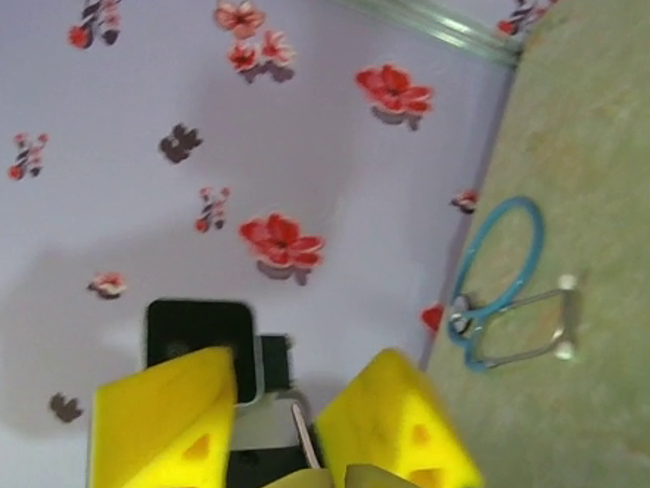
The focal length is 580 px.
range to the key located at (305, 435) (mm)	194
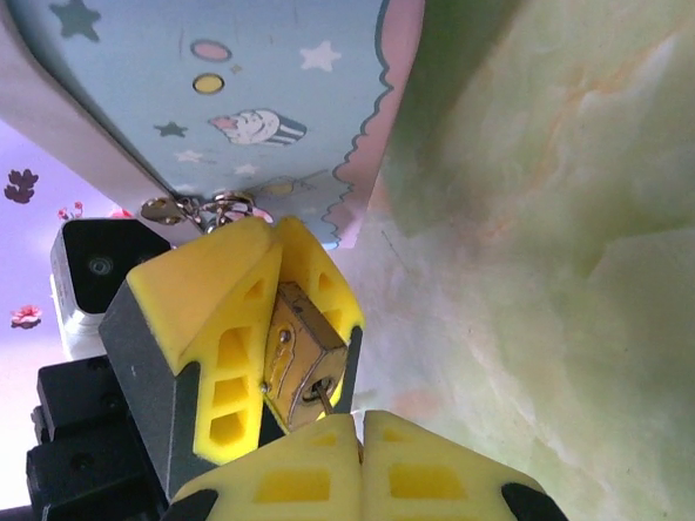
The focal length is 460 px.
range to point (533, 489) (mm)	62
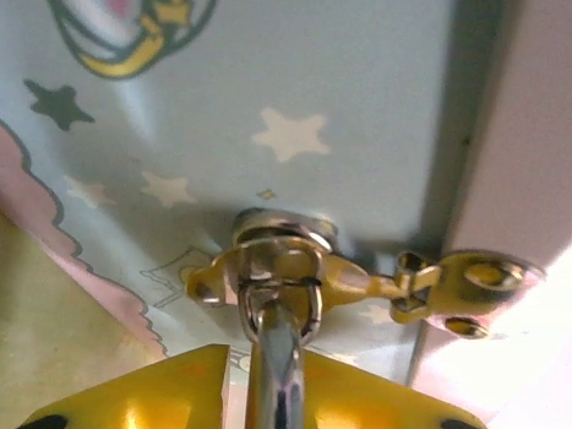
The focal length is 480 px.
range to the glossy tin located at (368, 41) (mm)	44
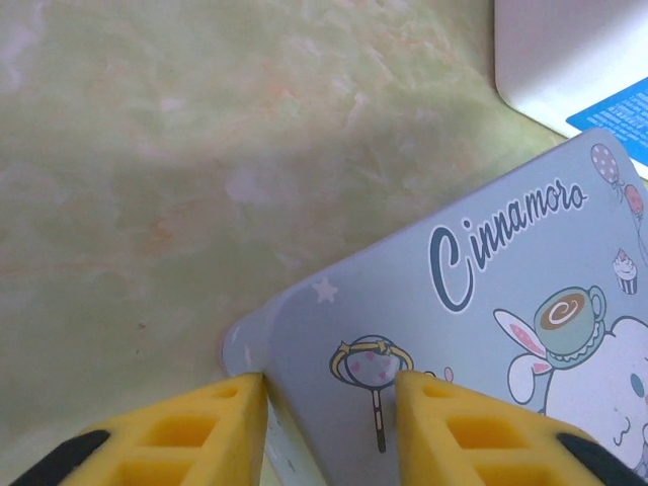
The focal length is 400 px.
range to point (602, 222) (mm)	145
